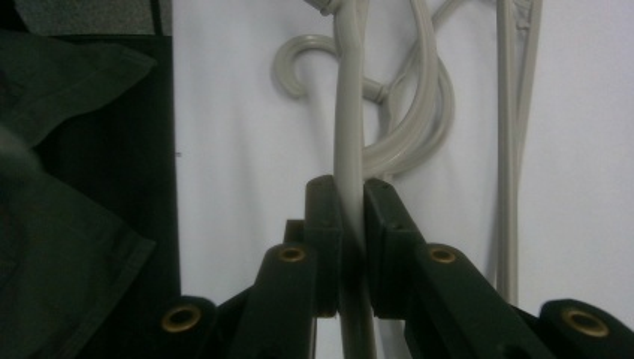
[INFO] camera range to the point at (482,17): 0.286m
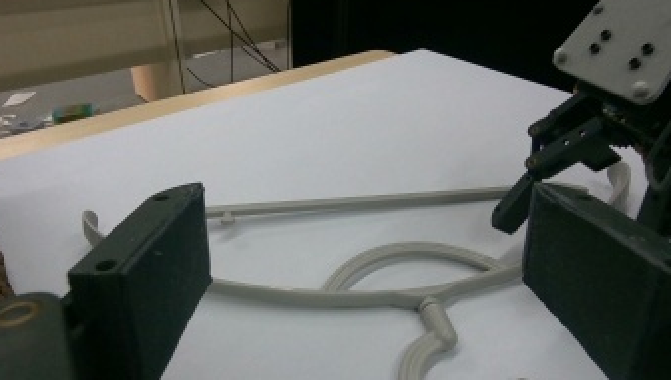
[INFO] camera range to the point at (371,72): 0.610m
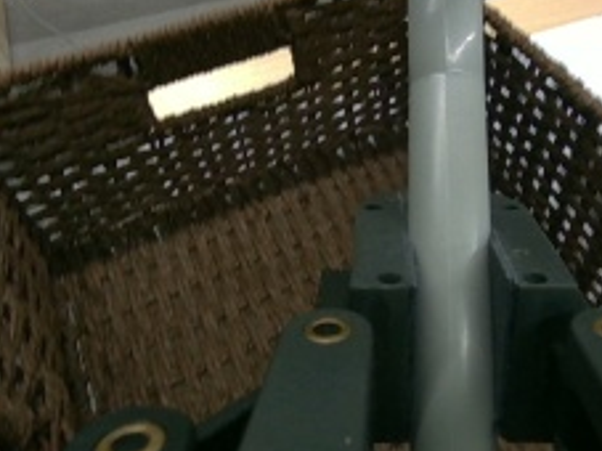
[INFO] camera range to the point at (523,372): 0.078m
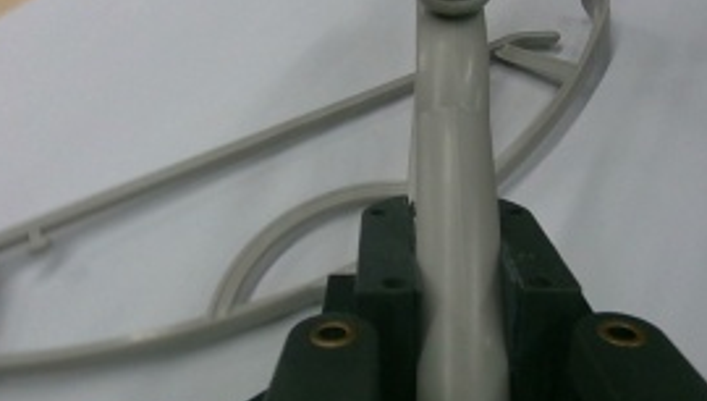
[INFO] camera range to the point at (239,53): 0.360m
